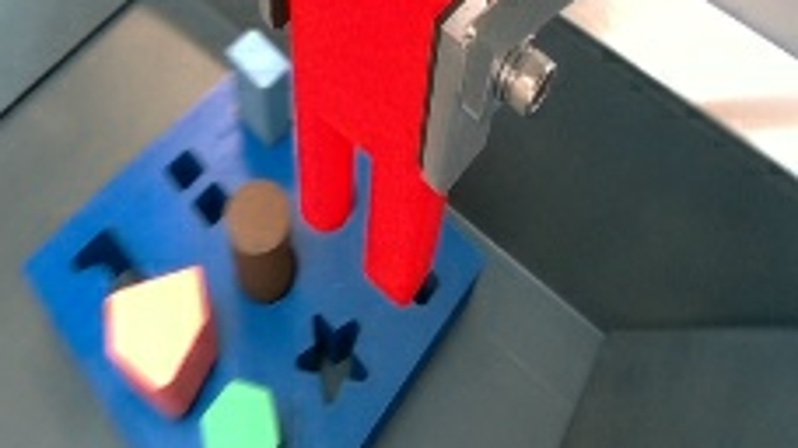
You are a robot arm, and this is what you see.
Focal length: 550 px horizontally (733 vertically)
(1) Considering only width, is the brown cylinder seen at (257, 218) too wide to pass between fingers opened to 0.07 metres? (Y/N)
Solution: N
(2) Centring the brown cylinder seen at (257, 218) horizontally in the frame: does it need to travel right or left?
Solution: right
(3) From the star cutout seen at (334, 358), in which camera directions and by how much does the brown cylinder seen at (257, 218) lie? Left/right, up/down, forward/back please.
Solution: 0.046 metres to the left, 0.077 metres up, 0.051 metres back
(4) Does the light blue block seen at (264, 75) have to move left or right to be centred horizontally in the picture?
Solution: right
